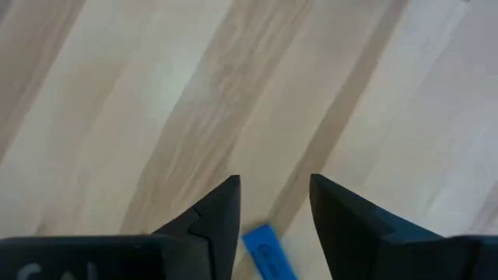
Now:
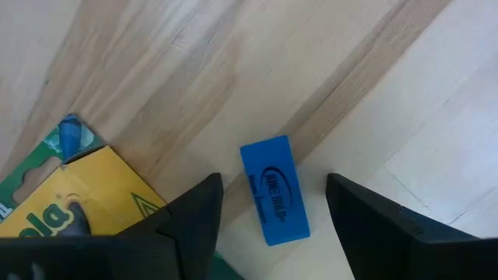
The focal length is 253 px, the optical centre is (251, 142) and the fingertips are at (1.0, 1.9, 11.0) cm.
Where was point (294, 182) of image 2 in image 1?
[280, 253]
